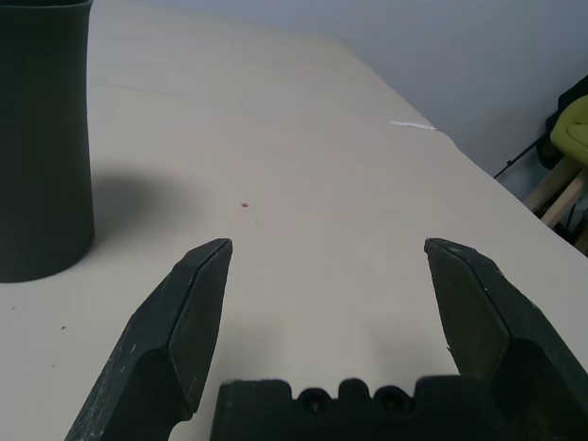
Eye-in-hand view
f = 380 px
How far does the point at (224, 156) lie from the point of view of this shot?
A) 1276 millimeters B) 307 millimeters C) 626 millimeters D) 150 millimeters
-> B
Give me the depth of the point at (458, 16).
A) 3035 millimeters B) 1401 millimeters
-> B
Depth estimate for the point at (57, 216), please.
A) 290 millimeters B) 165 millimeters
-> B
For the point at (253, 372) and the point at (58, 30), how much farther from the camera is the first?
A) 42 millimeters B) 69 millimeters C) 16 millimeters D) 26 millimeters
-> D
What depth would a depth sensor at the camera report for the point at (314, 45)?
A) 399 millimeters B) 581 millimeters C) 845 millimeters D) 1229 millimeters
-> C
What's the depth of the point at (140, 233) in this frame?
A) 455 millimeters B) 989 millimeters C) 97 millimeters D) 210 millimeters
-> D
